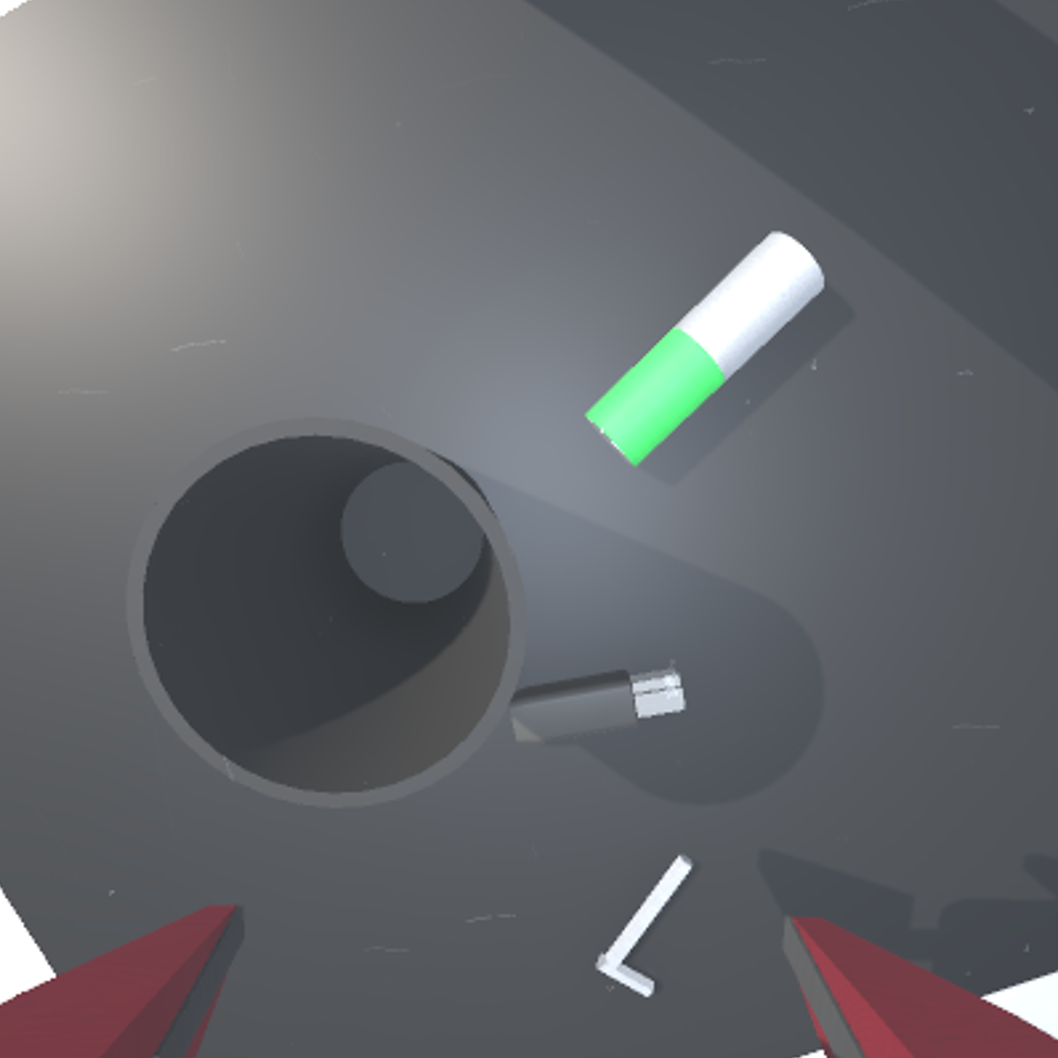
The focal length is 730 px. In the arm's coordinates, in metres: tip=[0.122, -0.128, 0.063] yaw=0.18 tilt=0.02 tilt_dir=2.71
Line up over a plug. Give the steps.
Plug: pixel (591, 703)
Going straight down, the gripper lands at: (521, 642)
Offset right in the picture ≈ 0.022 m
Offset up in the picture ≈ -0.015 m
Picture right, in the arm's axes = (cos(yaw), sin(yaw)) = (cos(0.18), sin(0.18)) = (0.984, 0.179)
Picture up, in the arm's axes = (-sin(yaw), cos(yaw)) = (-0.179, 0.984)
Move = offset right · picture right + offset up · picture up = 0.022 · (0.984, 0.179) + (-0.015) · (-0.179, 0.984) = (0.024, -0.011) m
Target = tip + move = (0.122, -0.128) + (0.024, -0.011) = (0.146, -0.139) m
Length of the move = √(0.024² + (-0.011)²) = 0.026 m
Already lined up (within 0.02 m)? 0.026 ≥ 0.02, so no
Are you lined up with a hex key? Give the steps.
Hex key: pixel (636, 929)
Going straight down, the gripper lands at: (521, 642)
Offset right in the picture ≈ 0.040 m
Offset up in the picture ≈ -0.100 m
Picture right, in the arm's axes = (cos(yaw), sin(yaw)) = (cos(0.18), sin(0.18)) = (0.984, 0.179)
Picture up, in the arm's axes = (-sin(yaw), cos(yaw)) = (-0.179, 0.984)
Move = offset right · picture right + offset up · picture up = 0.040 · (0.984, 0.179) + (-0.100) · (-0.179, 0.984) = (0.057, -0.091) m
Target = tip + move = (0.122, -0.128) + (0.057, -0.091) = (0.179, -0.219) m
Length of the move = √(0.057² + (-0.091)²) = 0.107 m
Lined up (within 0.02 m)? 0.107 ≥ 0.02, so no
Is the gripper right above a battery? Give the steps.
Battery: pixel (708, 346)
Going straight down, the gripper lands at: (521, 642)
Offset right in the picture ≈ 0.050 m
Offset up in the picture ≈ 0.091 m
Picture right, in the arm's axes = (cos(yaw), sin(yaw)) = (cos(0.18), sin(0.18)) = (0.984, 0.179)
Picture up, in the arm's axes = (-sin(yaw), cos(yaw)) = (-0.179, 0.984)
Move = offset right · picture right + offset up · picture up = 0.050 · (0.984, 0.179) + 0.091 · (-0.179, 0.984) = (0.033, 0.098) m
Target = tip + move = (0.122, -0.128) + (0.033, 0.098) = (0.155, -0.030) m
Length of the move = √(0.033² + 0.098²) = 0.103 m
Lined up (within 0.02 m)? 0.103 ≥ 0.02, so no
